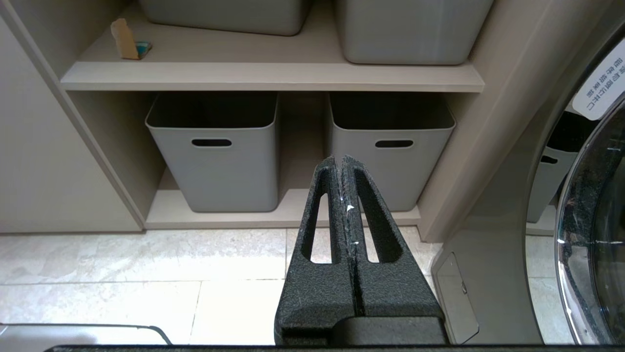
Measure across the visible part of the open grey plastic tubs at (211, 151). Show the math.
True size ≈ 23.8 cm
Edges: (160, 151), (277, 151)
Apparent size = 277 − 160 = 117 px
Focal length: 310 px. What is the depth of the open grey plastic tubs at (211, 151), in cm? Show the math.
Depth = focal length × true size ÷ apparent size = 310 × 23.8 ÷ 117 = 63.1 cm
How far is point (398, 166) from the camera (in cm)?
70.9
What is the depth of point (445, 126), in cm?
66.8
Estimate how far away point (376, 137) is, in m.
0.64
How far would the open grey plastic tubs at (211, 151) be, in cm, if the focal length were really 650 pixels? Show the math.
Depth = focal length × true size ÷ apparent size = 650 × 23.8 ÷ 117 = 132.2 cm
